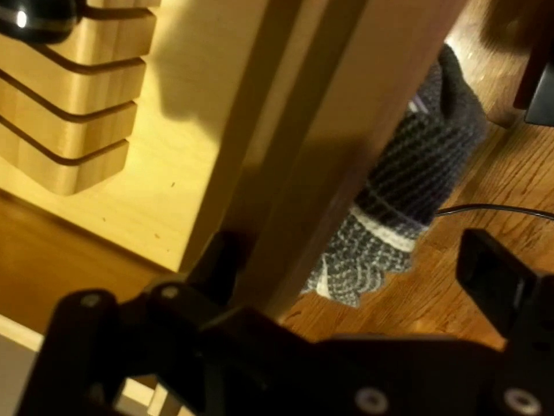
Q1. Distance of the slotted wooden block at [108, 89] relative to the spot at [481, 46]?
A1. 86.5 centimetres

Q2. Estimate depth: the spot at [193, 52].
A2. 18.6 centimetres, roughly.

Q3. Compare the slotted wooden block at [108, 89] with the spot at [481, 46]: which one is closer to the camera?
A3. The slotted wooden block at [108, 89], it seems.

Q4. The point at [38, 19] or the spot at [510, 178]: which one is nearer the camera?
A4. The nearer one is the point at [38, 19].

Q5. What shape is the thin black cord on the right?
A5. Long and gently curved

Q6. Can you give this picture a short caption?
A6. Open wooden drawer above a wood floor

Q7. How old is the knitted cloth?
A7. Can't tell from a photo

